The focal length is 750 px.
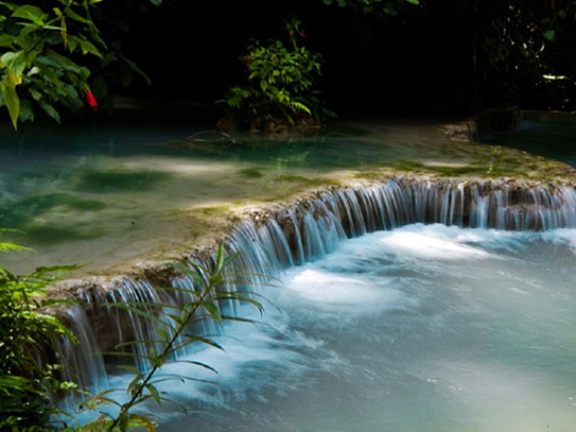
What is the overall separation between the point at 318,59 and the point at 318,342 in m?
7.40

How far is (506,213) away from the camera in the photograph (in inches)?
275

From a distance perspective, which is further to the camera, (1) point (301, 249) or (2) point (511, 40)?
(2) point (511, 40)

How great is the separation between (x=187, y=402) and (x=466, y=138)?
25.9ft

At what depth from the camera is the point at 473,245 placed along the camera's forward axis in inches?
257

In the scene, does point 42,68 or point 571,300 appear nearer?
point 42,68

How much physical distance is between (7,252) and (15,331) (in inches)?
69.5

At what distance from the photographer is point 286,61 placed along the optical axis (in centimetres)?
989

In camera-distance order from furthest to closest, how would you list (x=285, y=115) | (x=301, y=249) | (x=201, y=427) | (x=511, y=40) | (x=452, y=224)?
1. (x=511, y=40)
2. (x=285, y=115)
3. (x=452, y=224)
4. (x=301, y=249)
5. (x=201, y=427)

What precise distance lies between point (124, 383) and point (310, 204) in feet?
8.60

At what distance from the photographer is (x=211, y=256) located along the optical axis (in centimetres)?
444

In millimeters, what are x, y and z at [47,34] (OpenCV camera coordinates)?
(-640, -483, 2109)

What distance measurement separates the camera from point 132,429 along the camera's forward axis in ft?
10.7

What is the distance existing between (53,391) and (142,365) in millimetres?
859

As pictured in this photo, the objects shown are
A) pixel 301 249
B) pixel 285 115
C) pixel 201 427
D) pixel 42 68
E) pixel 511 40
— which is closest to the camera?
pixel 42 68

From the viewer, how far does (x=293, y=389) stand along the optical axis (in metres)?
3.76

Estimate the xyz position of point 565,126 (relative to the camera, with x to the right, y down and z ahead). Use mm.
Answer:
(5810, -1871, 15458)

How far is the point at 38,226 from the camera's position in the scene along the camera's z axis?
15.8 ft

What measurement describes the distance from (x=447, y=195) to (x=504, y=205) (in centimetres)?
55

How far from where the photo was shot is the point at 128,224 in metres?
4.92

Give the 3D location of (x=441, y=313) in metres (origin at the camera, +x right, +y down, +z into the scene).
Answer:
(1.00, 0.63, 4.80)

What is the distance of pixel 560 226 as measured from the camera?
22.9 ft

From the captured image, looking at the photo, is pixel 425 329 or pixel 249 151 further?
pixel 249 151
